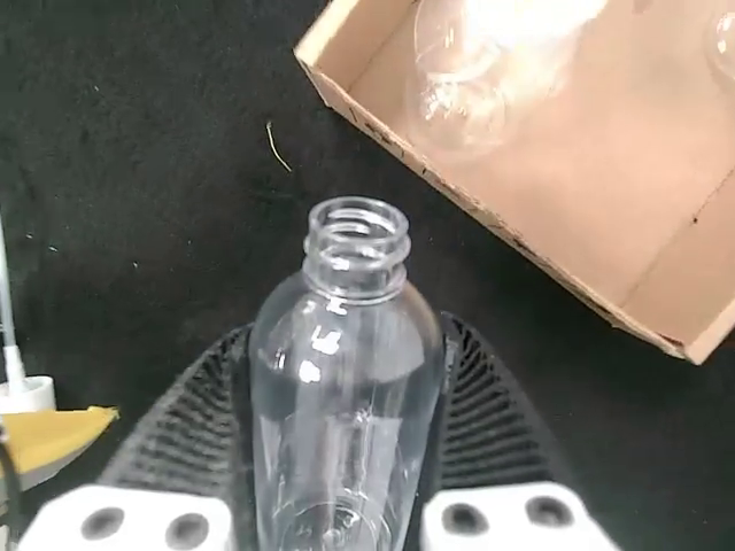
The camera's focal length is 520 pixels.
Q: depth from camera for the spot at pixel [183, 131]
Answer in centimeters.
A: 21.6 cm
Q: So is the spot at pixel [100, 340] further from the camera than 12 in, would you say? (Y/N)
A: N
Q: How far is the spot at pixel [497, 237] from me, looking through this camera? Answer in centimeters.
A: 20.8 cm
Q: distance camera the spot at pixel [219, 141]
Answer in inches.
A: 8.5 in
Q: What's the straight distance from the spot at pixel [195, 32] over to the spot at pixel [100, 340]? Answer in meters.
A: 0.135 m
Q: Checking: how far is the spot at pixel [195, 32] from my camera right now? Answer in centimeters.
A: 21.3 cm
